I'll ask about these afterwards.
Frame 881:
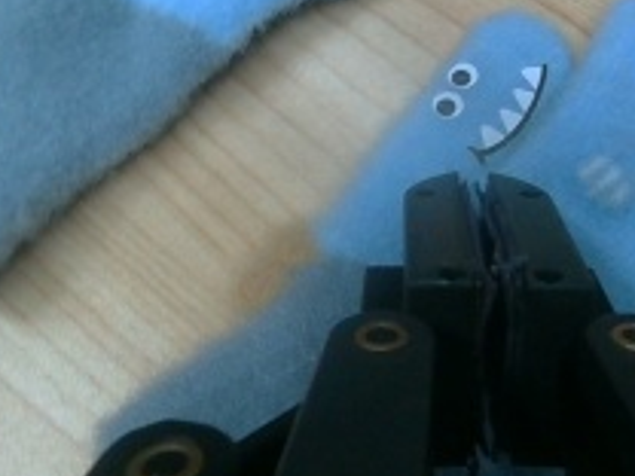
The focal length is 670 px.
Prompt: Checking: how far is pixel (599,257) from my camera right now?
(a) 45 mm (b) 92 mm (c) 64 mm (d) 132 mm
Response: b

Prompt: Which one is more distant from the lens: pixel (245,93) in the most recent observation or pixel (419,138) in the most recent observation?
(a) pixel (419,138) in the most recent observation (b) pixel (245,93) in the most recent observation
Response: b

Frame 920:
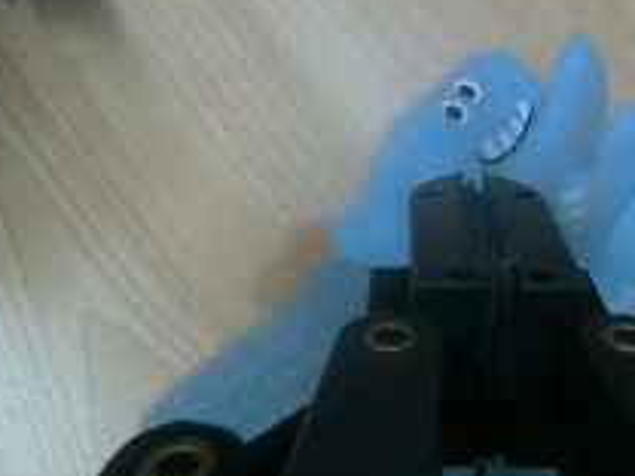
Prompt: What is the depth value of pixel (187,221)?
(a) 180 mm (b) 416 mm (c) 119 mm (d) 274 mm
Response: a

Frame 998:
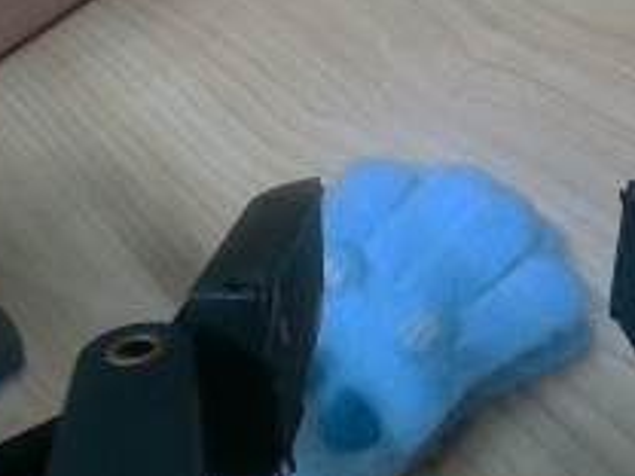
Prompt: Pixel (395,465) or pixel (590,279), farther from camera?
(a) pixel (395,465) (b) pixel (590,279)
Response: b

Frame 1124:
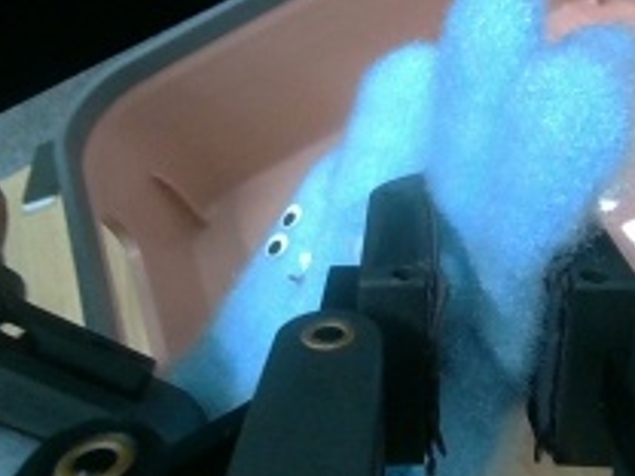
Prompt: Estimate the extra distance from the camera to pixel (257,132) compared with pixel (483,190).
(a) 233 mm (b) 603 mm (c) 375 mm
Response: a

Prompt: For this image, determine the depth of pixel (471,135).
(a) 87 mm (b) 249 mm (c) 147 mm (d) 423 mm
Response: a

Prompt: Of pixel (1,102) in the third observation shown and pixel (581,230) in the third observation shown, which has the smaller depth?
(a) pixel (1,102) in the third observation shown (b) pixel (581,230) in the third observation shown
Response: b

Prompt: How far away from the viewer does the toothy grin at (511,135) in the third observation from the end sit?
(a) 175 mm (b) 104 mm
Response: a

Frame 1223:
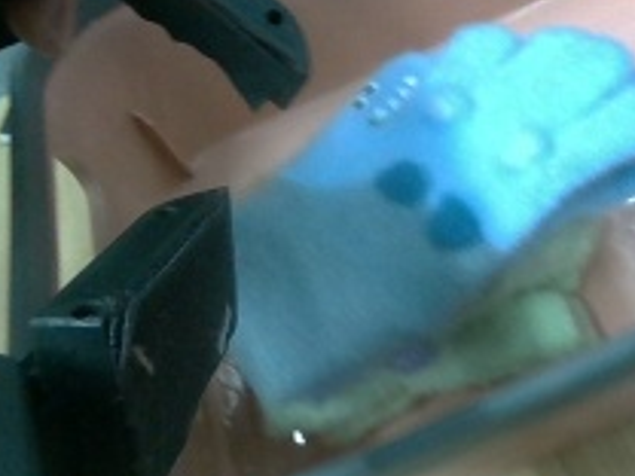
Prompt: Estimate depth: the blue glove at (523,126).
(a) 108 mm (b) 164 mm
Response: b

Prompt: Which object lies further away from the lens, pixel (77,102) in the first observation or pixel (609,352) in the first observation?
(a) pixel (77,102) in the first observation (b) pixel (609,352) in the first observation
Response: a

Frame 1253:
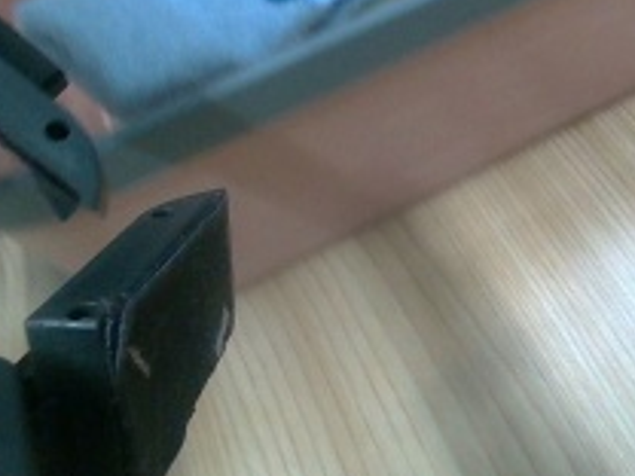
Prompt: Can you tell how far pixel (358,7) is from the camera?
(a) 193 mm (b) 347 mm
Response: a

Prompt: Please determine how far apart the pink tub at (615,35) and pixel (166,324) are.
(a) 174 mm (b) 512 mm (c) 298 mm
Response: a

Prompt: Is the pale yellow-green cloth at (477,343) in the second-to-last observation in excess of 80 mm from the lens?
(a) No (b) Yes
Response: b

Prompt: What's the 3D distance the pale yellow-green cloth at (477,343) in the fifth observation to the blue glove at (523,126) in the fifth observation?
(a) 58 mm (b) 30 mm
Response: a

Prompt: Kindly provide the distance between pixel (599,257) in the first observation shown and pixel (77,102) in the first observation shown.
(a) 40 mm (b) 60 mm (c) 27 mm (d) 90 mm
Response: d

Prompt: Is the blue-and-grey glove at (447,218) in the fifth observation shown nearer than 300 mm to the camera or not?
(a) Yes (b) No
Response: a

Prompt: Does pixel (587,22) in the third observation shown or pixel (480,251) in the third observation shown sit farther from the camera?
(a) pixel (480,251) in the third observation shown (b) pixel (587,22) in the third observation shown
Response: b

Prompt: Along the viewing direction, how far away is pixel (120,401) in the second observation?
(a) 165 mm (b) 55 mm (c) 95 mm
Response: a

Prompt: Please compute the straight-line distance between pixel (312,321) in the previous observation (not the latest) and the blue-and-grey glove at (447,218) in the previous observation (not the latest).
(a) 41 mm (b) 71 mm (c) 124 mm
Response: a

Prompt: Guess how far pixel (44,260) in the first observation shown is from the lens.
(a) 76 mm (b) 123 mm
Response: b

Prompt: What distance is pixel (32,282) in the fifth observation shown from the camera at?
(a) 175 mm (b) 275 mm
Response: a

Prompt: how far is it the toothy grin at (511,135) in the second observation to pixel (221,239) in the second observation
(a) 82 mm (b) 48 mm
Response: a

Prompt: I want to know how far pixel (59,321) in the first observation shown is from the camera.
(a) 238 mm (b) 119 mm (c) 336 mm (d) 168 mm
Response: b

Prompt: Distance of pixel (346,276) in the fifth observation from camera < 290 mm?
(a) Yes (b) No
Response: a

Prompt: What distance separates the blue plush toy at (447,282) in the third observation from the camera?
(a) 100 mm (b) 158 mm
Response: b

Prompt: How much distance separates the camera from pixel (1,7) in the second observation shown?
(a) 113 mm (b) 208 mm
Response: b

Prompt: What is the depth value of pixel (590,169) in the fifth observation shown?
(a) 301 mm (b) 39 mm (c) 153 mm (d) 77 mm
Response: c

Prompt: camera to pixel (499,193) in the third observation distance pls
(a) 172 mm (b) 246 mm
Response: a

